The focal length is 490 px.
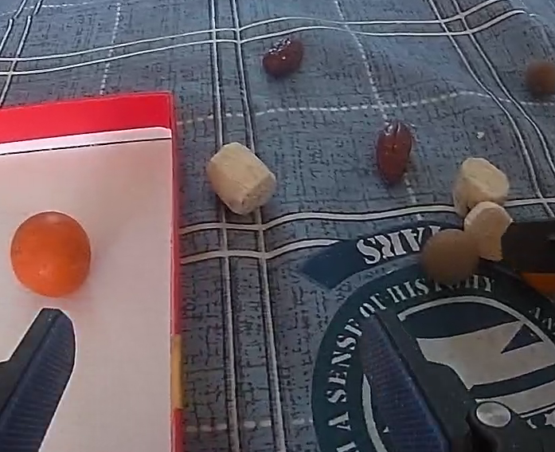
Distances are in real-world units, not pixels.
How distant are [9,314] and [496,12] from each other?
33.1 centimetres

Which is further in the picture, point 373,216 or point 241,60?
point 241,60

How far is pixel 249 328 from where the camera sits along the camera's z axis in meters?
0.184

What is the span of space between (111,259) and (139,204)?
0.031 meters

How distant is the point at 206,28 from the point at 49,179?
0.151 m

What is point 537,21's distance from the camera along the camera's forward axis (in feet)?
0.888

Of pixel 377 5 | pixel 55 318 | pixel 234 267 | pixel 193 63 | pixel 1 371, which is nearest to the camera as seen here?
pixel 1 371

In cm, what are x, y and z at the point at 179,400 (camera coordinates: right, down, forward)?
(-2.8, 5.2, 13.8)

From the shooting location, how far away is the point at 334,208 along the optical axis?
0.217m

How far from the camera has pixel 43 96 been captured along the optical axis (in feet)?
0.892

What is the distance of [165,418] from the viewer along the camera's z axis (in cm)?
15.9

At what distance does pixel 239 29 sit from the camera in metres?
0.303

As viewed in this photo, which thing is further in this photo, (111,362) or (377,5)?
(377,5)

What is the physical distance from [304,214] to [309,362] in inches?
2.63

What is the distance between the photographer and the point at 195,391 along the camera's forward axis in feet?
0.555

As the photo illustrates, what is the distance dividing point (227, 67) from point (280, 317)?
159mm

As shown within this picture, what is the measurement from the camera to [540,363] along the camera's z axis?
0.556 ft

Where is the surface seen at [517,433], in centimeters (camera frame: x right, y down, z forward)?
(4.2, 3.6, 7.2)

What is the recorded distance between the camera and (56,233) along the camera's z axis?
0.169 m

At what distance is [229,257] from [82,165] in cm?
9.2

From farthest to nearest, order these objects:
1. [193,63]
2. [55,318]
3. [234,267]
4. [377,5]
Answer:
[377,5]
[193,63]
[234,267]
[55,318]

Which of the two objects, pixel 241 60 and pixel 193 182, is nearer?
pixel 193 182

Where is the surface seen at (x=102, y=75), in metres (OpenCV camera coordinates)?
(-0.108, -0.093, 0.280)
